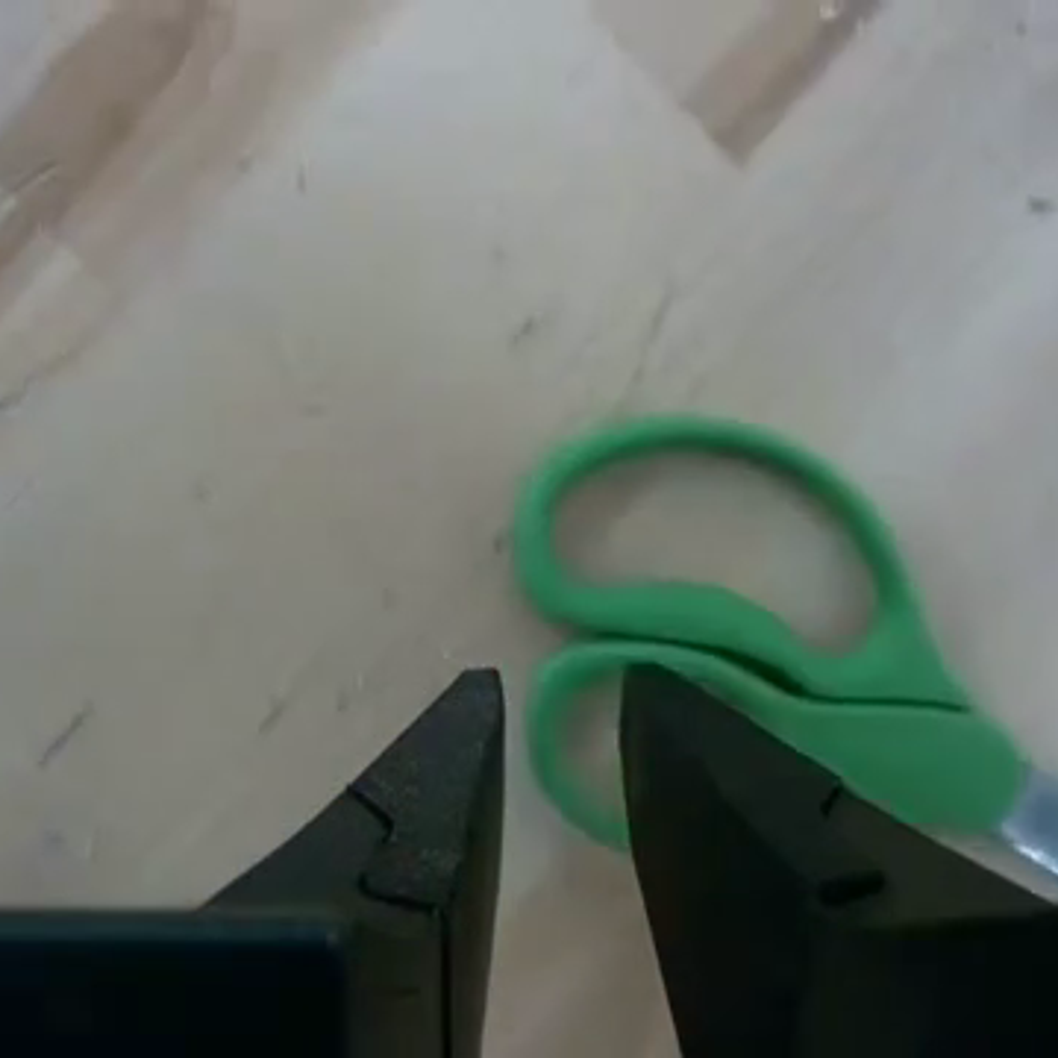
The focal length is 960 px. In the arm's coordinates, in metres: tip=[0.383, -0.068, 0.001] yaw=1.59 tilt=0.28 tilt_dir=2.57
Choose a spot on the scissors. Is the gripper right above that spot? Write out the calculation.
Scissors: pixel (868, 706)
Going straight down, the gripper lands at: (542, 680)
Error right in the image ≈ 0.044 m
Error up in the image ≈ -0.005 m
Image right, in the arm's axes = (cos(yaw), sin(yaw)) = (cos(1.59), sin(1.59)) = (-0.019, 1.000)
Image up, in the arm's axes = (-sin(yaw), cos(yaw)) = (-1.000, -0.019)
Move = error right × image right + error up × image up = 0.044 × (-0.019, 1.000) + (-0.005) × (-1.000, -0.019) = (0.004, 0.044) m
New position = tip + move = (0.383, -0.068) + (0.004, 0.044) = (0.387, -0.024) m
Distance to move = √(0.004² + 0.044²) = 0.044 m
Lined up (within 0.02 m)? 0.044 ≥ 0.02, so no
